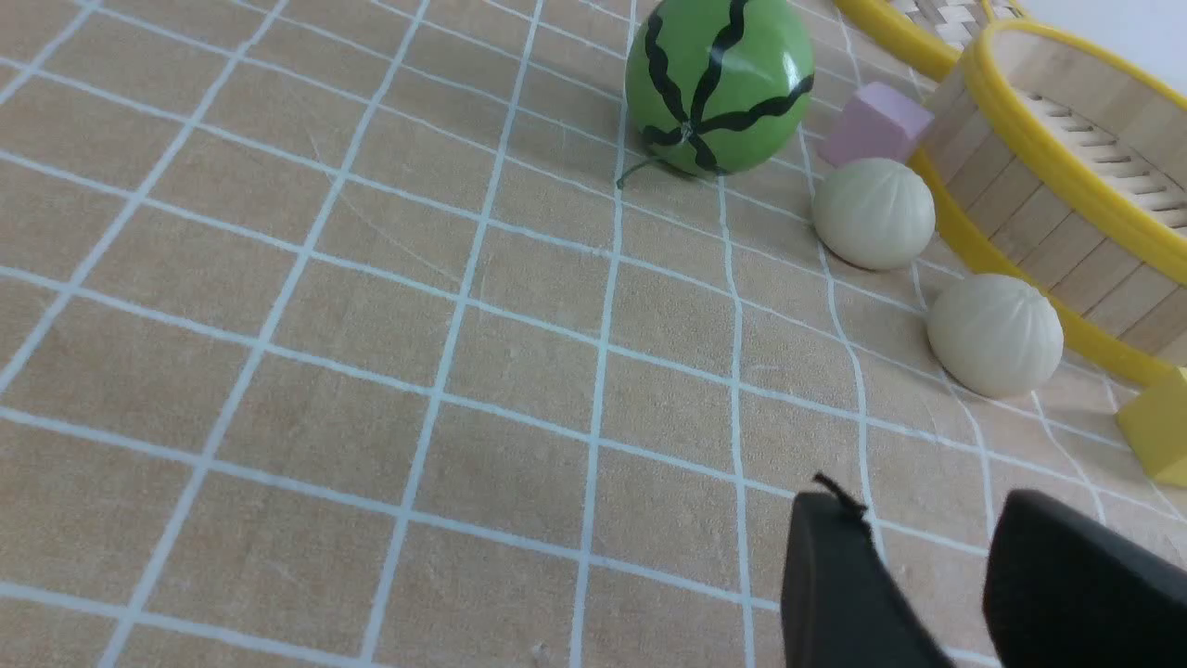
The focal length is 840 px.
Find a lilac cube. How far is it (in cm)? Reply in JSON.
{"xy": [877, 122], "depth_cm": 38.3}
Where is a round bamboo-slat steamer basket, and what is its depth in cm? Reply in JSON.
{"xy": [1011, 213], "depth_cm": 37.7}
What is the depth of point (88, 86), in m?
0.243
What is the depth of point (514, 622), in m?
0.186
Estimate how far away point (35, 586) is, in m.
0.154
